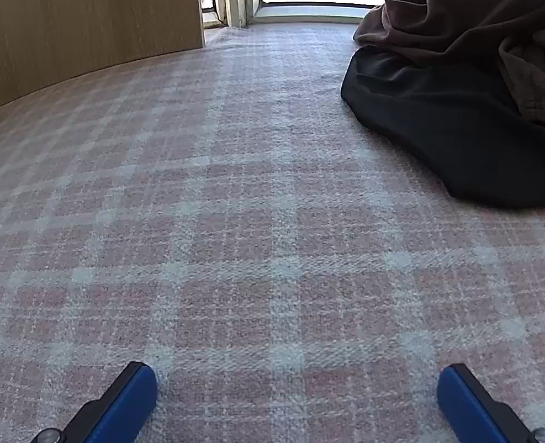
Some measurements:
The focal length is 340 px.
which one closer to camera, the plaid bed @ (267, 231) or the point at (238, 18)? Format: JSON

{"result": "plaid bed @ (267, 231)"}

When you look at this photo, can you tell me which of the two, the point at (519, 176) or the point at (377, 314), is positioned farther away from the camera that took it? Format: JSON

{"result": "point at (519, 176)"}

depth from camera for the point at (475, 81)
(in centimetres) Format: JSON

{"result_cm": 21.1}

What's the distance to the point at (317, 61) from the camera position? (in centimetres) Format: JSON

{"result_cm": 29.8}

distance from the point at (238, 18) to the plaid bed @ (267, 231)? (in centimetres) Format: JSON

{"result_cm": 38.5}

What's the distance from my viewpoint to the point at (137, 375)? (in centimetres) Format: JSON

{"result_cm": 9.0}

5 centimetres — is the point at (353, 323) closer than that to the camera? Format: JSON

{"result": false}

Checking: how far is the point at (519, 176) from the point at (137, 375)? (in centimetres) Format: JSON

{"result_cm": 20.7}

